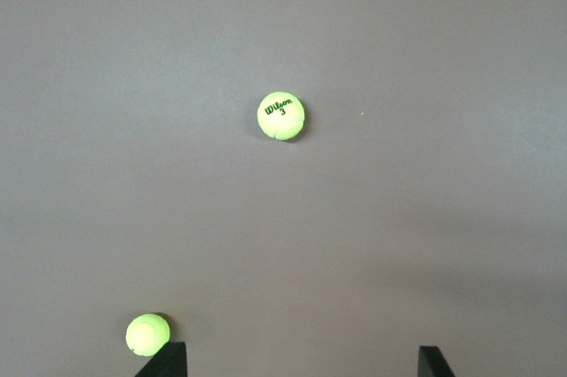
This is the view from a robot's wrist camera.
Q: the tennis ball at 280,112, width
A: 67 millimeters
